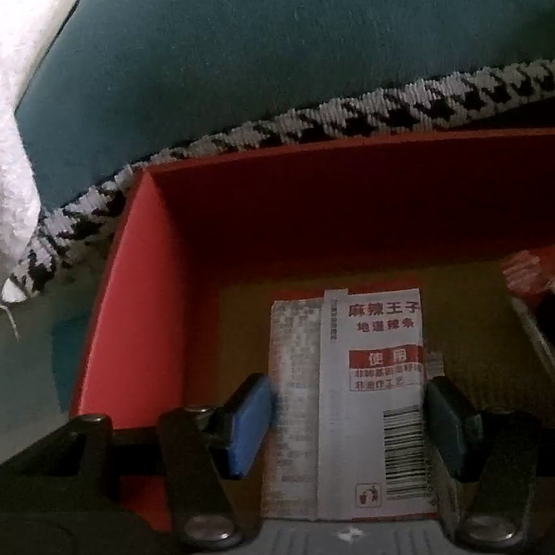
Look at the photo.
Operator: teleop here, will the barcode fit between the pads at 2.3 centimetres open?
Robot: Yes
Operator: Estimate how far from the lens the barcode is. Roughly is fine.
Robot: ~15 centimetres
